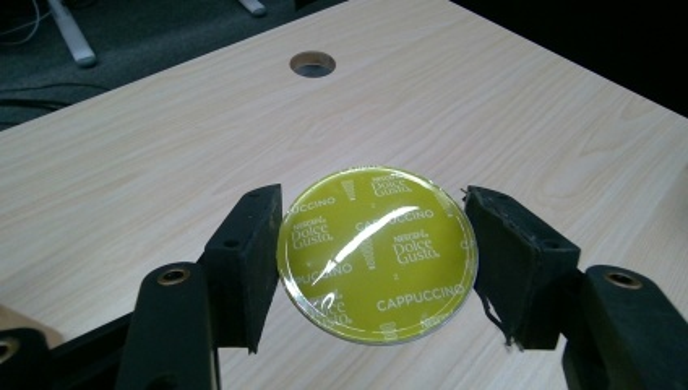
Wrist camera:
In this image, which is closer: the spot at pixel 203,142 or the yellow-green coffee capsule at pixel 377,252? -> yellow-green coffee capsule at pixel 377,252
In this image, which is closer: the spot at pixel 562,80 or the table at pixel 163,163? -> table at pixel 163,163
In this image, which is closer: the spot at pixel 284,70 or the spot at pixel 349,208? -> spot at pixel 349,208
